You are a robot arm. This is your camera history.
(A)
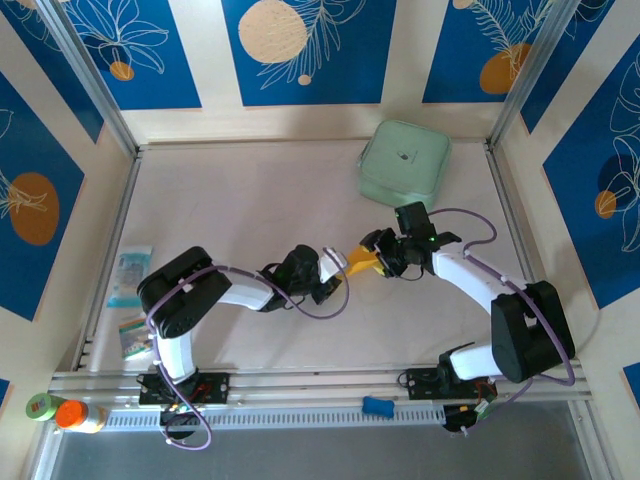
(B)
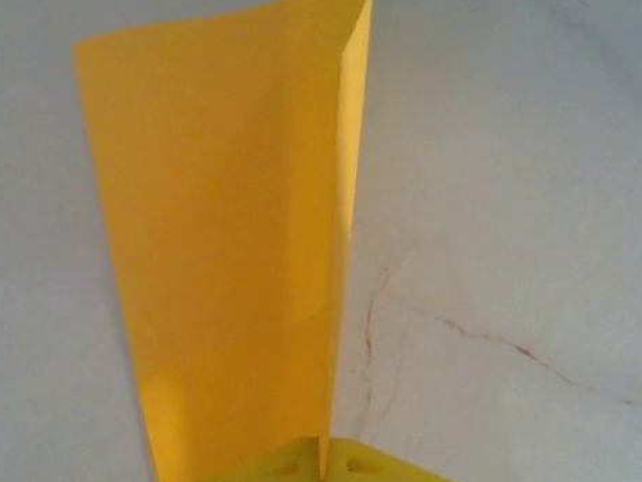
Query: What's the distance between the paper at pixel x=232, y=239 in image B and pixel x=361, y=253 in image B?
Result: 3.1cm
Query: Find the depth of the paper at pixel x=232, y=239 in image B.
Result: 12.8cm
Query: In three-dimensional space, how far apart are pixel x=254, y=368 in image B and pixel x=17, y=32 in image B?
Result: 12.9cm
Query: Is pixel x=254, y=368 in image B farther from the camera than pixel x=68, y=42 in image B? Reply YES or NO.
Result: NO
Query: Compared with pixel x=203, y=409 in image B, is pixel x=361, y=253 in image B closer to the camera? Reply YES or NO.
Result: NO
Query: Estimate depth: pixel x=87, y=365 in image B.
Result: 11.5cm
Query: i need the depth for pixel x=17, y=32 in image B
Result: 16.4cm
